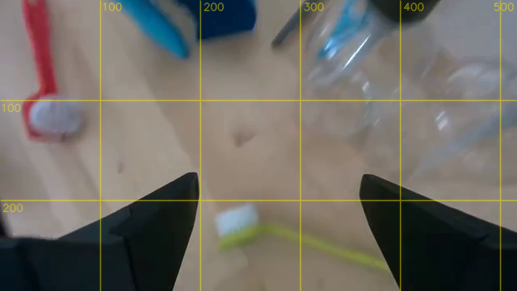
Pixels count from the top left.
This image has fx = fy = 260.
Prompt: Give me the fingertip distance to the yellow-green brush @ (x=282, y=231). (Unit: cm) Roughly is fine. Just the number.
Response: 14

